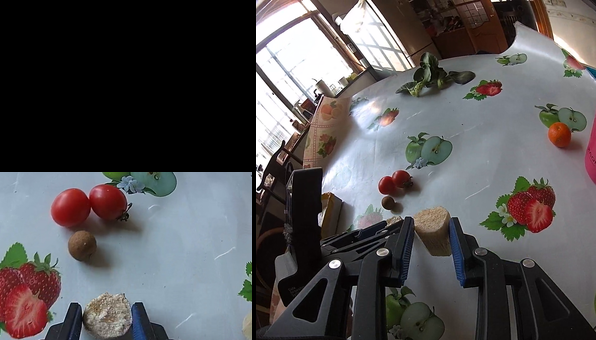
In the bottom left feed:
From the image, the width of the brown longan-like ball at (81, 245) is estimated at 0.02 meters.
